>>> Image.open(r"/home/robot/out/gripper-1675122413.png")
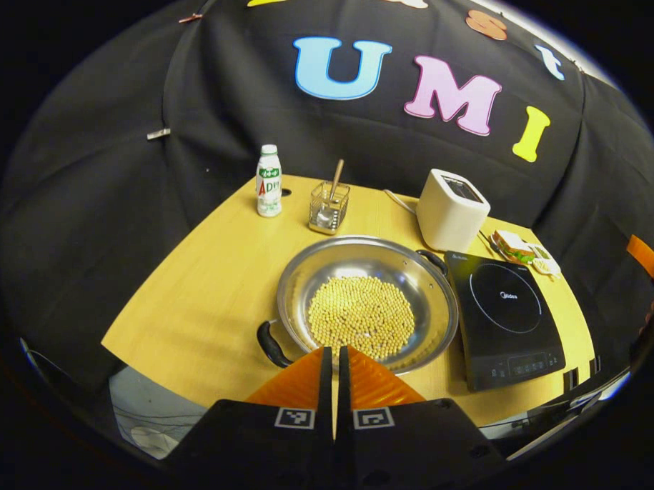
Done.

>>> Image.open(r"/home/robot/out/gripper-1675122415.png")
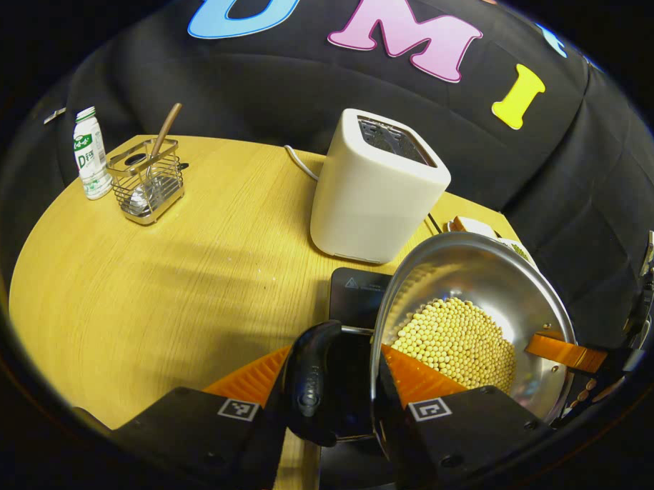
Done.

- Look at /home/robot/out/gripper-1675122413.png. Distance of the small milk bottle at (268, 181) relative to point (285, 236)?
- 15.7 centimetres.
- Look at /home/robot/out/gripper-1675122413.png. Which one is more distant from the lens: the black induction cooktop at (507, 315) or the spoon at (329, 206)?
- The spoon.
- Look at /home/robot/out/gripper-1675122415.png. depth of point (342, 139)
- 22.0 centimetres.
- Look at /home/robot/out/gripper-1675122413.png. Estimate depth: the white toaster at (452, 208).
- 45.8 centimetres.
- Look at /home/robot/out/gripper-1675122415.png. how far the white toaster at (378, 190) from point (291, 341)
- 19.4 centimetres.
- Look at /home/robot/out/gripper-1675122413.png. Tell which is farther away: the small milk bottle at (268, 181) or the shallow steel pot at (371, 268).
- The small milk bottle.
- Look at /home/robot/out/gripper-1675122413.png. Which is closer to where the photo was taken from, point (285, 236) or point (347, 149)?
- Point (285, 236).
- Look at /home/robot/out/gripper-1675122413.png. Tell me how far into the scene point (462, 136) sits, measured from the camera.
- 64.6 centimetres.
